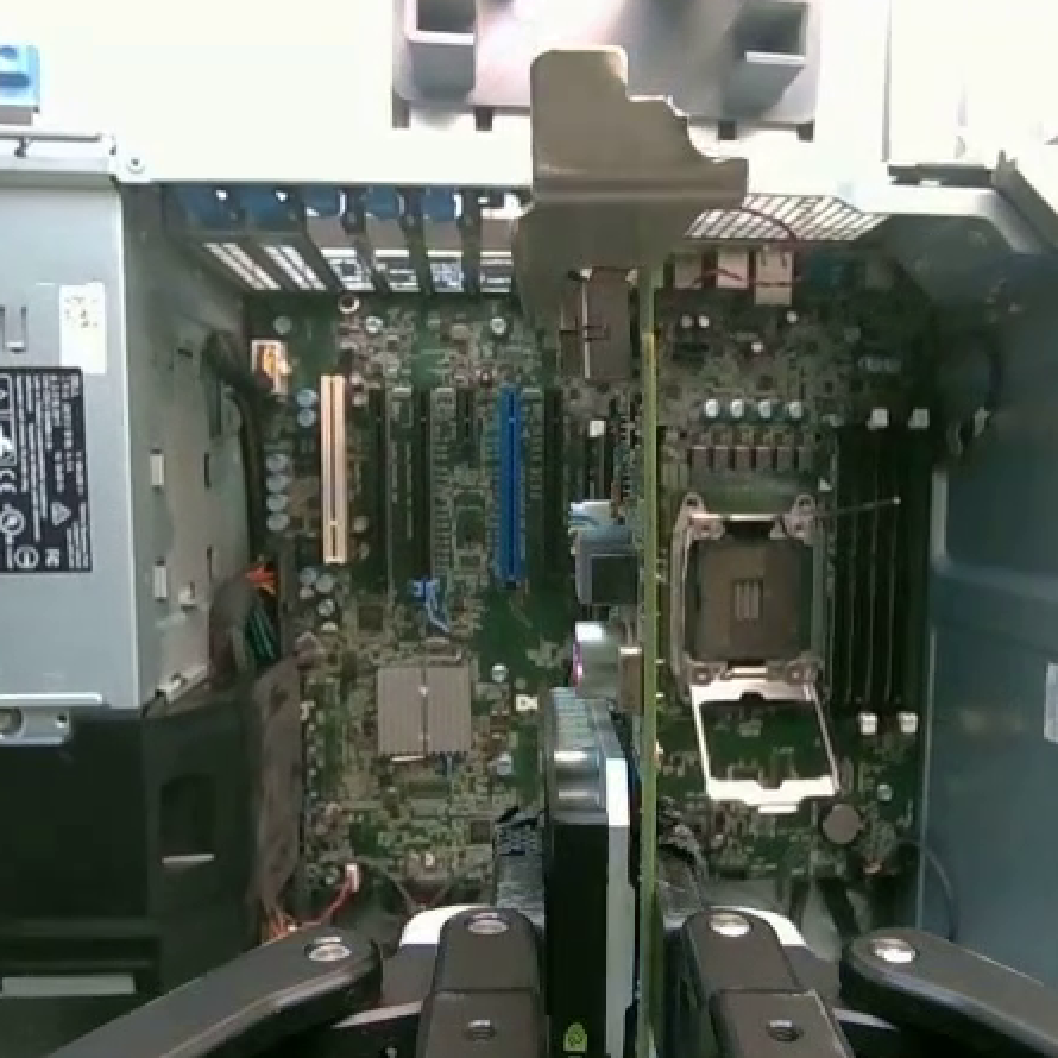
A gripper closing on the CPU socket needs an opening of about 7.5 cm.
The camera is separated from the CPU socket by 45.8 cm.
The camera is separated from the motherboard by 44.6 cm.
The actual distance between the CPU socket located at (747, 569) and the motherboard located at (450, 488) is close to 14.9 cm.
Lengthwise, the CPU socket comes in at around 14.1 cm.
